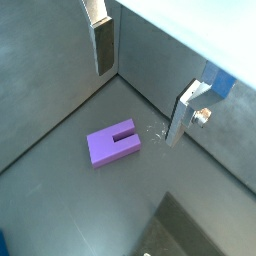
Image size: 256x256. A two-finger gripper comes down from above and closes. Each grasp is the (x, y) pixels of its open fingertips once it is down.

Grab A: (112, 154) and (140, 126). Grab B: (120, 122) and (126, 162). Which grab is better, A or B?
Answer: B

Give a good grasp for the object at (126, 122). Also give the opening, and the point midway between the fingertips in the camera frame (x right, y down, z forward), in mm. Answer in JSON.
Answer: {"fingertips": [[104, 125], [117, 170]], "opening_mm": 89, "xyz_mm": [-31, 27, 329]}

